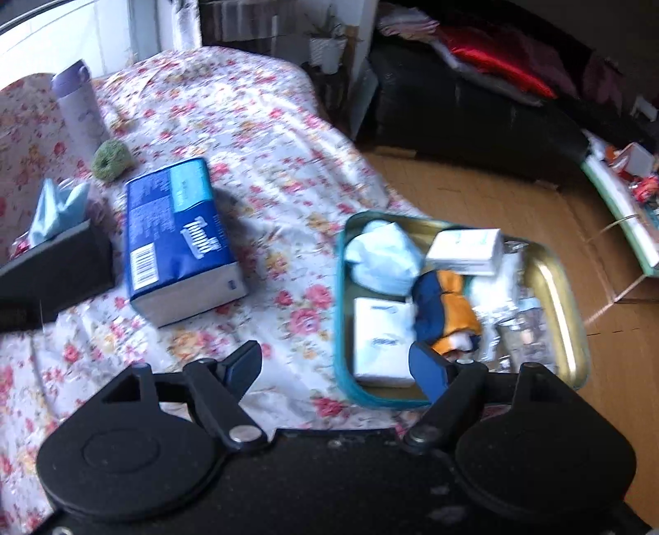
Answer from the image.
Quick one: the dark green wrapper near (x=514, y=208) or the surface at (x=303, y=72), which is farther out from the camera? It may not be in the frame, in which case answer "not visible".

not visible

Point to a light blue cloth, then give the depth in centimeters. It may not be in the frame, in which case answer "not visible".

(x=383, y=255), 29.3 cm

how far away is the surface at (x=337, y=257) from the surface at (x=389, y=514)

26.7 cm

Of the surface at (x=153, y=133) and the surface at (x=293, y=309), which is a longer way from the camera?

the surface at (x=153, y=133)

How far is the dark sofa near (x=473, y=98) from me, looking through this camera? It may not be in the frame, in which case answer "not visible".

87.2 cm

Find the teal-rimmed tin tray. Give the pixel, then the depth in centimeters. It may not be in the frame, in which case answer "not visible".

(x=572, y=304), 31.2 cm

